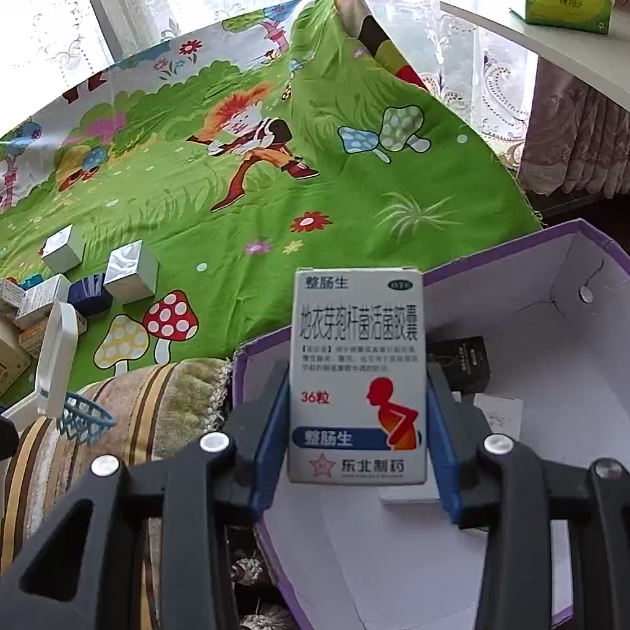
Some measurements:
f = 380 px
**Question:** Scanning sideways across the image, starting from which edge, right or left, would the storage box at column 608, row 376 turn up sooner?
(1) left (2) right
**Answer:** (2)

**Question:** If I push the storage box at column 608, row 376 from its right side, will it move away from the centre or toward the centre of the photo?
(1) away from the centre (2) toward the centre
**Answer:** (2)

